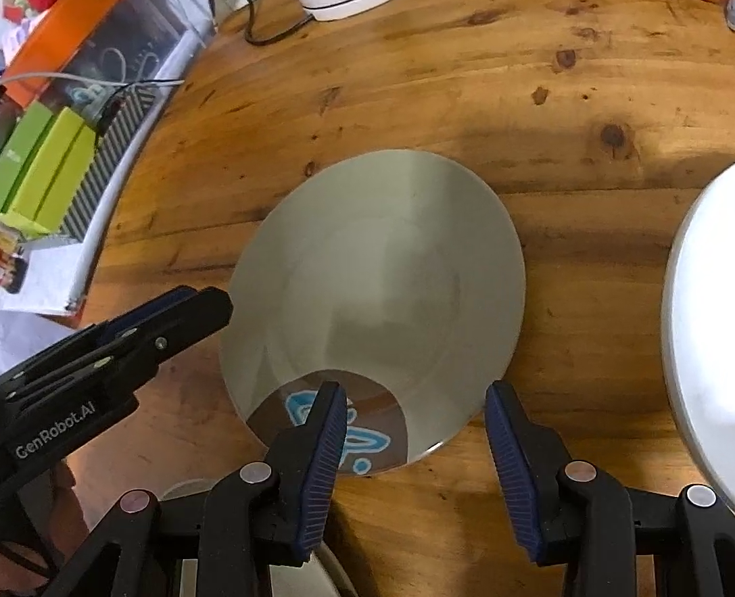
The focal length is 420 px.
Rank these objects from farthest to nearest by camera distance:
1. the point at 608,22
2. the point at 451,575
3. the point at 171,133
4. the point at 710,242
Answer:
the point at 171,133 > the point at 608,22 > the point at 451,575 > the point at 710,242

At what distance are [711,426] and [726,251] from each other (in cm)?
4.6

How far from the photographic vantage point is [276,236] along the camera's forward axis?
215 mm

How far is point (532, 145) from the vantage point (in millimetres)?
180

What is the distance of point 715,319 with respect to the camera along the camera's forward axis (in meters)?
0.08

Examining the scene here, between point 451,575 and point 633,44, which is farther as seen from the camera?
point 633,44

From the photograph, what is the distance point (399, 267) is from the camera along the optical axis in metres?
0.18

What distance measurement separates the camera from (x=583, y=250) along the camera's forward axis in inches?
6.02

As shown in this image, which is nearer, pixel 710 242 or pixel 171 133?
pixel 710 242

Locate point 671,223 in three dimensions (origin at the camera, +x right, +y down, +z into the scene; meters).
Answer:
(0.125, -0.031, 0.137)

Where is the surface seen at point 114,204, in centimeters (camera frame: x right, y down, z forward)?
(-32.1, -11.3, 44.3)

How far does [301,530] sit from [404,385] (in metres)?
0.10

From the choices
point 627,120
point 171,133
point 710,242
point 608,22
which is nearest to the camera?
point 710,242

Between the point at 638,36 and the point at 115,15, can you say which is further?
the point at 115,15

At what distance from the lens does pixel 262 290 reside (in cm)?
20.9

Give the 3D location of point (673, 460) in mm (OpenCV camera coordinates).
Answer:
(107, 60, 110)

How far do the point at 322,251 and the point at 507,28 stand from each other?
18.8 cm

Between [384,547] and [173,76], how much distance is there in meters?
0.63

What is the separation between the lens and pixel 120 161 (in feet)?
1.47

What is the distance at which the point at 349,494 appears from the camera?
0.17m

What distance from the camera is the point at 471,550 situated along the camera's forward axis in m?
0.14

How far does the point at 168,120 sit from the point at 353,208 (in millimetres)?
333

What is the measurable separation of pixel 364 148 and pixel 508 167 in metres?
0.09
